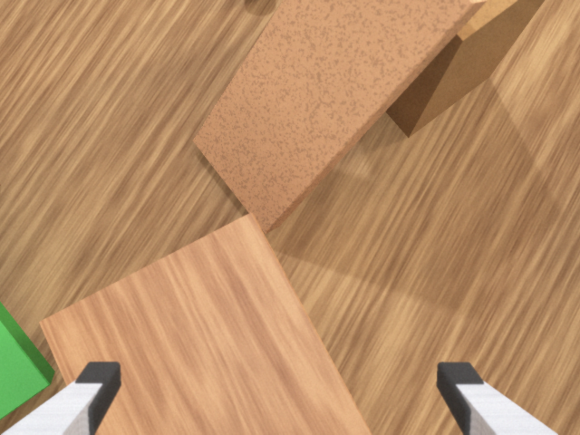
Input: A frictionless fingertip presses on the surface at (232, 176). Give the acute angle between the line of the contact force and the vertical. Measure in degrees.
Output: 51 deg
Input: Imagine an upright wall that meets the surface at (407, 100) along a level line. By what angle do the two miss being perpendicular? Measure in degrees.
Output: 90 deg
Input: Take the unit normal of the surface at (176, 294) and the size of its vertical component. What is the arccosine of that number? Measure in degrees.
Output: 0 deg
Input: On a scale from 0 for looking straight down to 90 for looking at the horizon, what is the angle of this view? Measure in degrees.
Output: 13 deg
